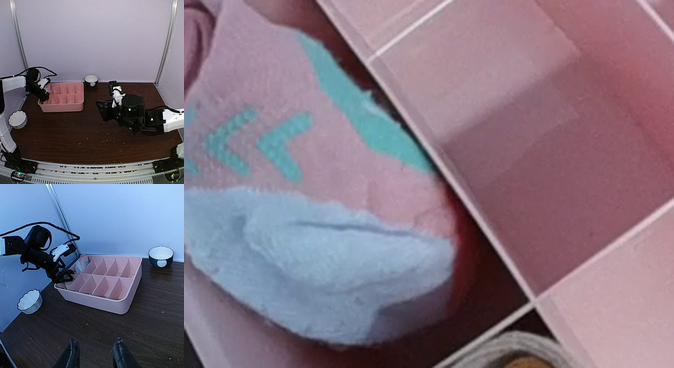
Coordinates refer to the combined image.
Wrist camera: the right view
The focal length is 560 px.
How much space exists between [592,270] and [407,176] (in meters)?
0.079

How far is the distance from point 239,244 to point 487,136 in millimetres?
101

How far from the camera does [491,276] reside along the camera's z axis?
0.564ft

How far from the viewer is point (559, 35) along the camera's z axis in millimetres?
190

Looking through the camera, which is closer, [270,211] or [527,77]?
[270,211]

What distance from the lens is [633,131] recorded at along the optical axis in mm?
177

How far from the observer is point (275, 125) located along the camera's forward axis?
0.339 ft

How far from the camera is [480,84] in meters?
0.193

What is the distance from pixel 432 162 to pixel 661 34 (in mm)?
60

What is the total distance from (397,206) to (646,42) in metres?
0.072

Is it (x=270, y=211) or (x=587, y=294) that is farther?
(x=587, y=294)

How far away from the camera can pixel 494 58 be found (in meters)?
0.194

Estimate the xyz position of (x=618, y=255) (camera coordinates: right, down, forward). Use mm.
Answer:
(59, 21, 169)

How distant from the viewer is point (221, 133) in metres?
0.101

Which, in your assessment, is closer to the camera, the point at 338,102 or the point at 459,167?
the point at 338,102

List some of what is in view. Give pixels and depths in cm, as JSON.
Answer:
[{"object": "pink sock", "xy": [299, 200], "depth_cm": 10.7}, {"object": "pink divided tray", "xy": [584, 123], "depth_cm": 18.2}]

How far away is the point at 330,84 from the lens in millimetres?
115

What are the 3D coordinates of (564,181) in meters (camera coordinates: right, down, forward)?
(0.044, -0.001, 0.179)
